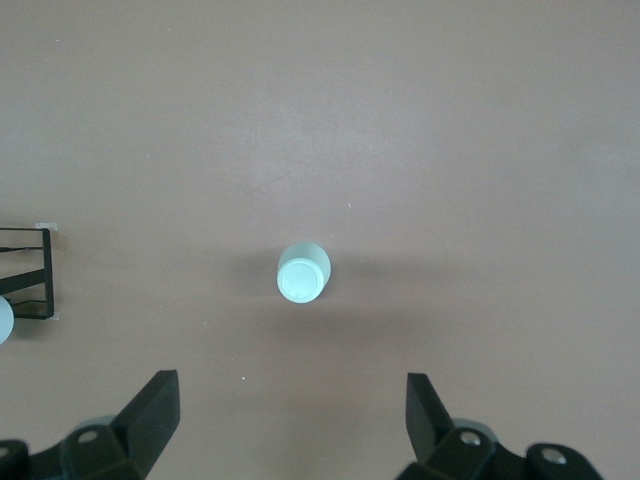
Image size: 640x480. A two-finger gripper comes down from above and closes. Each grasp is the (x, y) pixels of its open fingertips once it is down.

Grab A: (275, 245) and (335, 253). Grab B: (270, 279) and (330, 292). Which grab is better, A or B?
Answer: B

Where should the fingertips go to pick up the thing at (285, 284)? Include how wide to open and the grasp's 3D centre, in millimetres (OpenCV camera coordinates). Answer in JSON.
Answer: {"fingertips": [[272, 264], [332, 281]], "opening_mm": 79, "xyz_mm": [-25, 40, 492]}

